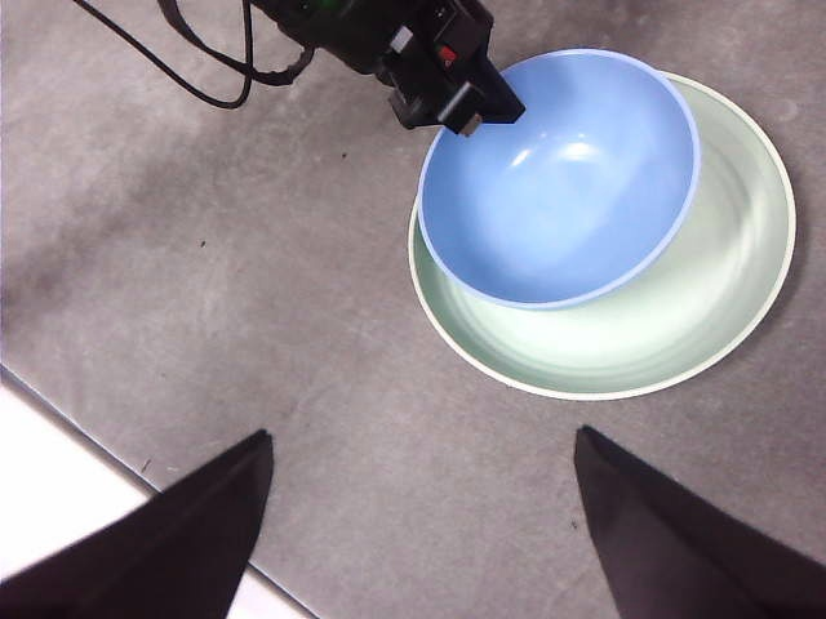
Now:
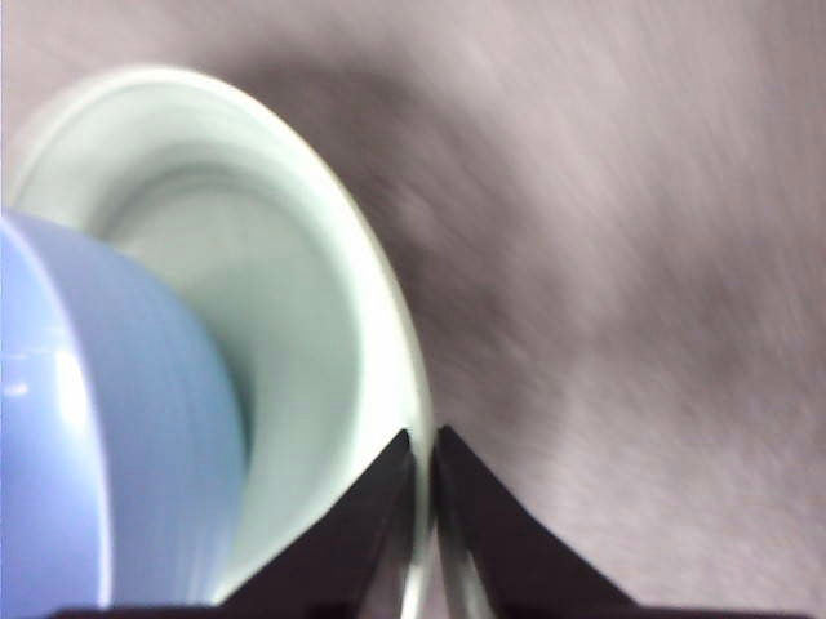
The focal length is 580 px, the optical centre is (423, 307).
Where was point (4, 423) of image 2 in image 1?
[478, 179]
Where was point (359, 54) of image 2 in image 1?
[723, 82]
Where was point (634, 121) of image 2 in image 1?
out of view
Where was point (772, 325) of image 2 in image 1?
out of view
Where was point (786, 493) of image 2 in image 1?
out of view
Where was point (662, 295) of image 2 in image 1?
out of view
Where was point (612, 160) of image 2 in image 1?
out of view
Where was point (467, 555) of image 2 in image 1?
on the gripper
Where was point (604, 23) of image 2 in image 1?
out of view
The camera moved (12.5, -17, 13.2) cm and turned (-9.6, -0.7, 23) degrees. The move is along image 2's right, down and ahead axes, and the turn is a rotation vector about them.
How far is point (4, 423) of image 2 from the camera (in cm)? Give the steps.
Match in image 1: (478, 179)
Lens distortion: small
Without the rotation = (478, 179) rotated by (9.6, 0.7, -23) degrees = (411, 61)
Disparity in x = 411 − 4 = 407 px
Pixels from centre = 411 − 423 = -12 px
Depth = (focal length × move right − pixels from centre × move ahead) ÷ disparity = (580 × 12.5 − (-12) × 13.2) ÷ 407 = (7250 − (-158.4)) ÷ 407 = 7408.4 ÷ 407 = 18.2 cm
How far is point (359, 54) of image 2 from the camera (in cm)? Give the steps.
Match in image 1: (723, 82)
Lens distortion: small
Without the rotation = (723, 82) rotated by (9.6, 0.7, -23) degrees = (619, -155)
Disparity in x = 619 − 359 = 260 px
Pixels from centre = 619 − 423 = 196 px
Depth = (focal length × move right − pixels from centre × move ahead) ÷ disparity = (580 × 12.5 − 196 × 13.2) ÷ 260 = (7250 − 2587.2) ÷ 260 = 4662.8 ÷ 260 = 17.9 cm
